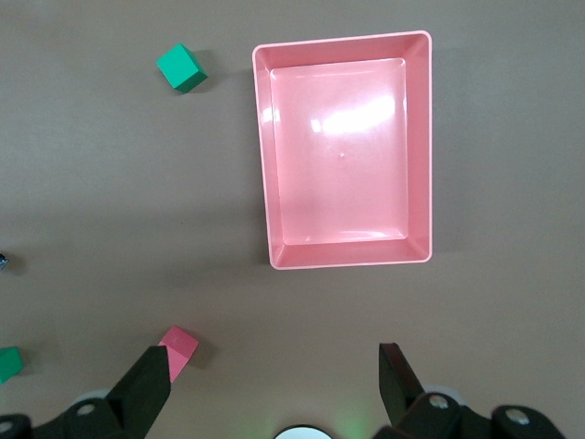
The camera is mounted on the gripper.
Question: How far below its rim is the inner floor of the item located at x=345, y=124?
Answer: 9.2 centimeters

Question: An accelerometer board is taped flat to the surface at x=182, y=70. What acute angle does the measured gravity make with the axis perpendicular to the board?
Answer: 2 degrees

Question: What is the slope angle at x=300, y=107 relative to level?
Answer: 1 degree

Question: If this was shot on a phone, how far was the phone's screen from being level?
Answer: 13 degrees

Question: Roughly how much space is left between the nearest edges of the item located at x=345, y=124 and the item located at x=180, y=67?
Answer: 8.9 centimeters

